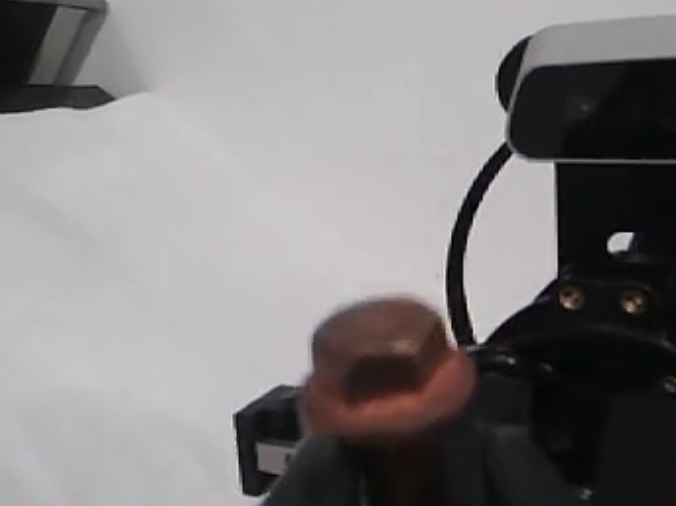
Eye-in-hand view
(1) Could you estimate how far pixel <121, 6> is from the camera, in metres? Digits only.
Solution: 0.855
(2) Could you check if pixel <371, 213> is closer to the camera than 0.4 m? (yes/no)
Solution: No
